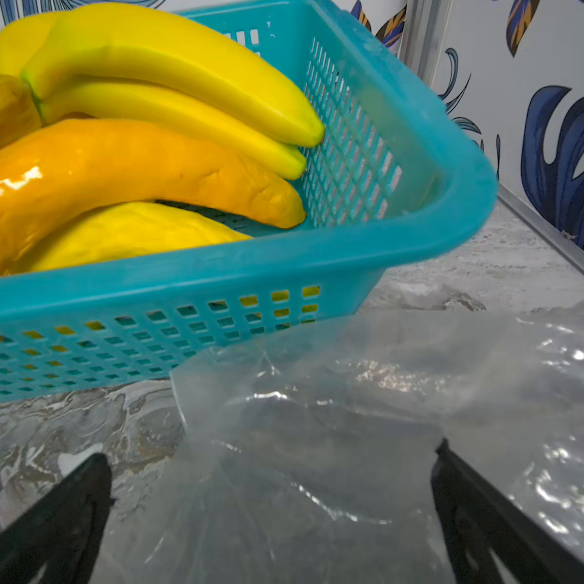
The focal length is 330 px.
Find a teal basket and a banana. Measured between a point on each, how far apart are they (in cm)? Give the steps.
Teal basket: pixel (397, 185), depth ≈ 13.6 cm
Banana: pixel (111, 39), depth ≈ 17.1 cm
Difference in the image plane ≈ 15.9 cm
Depth difference = 17.1 - 13.6 = 3.5 cm
Straight-line distance = sqrt(difference in the image plane^2 + depth difference^2) = sqrt(15.9^2 + 3.5^2) = 16.3 cm
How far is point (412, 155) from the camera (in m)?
0.125
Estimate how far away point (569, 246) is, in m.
0.214
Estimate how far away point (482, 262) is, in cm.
21.1
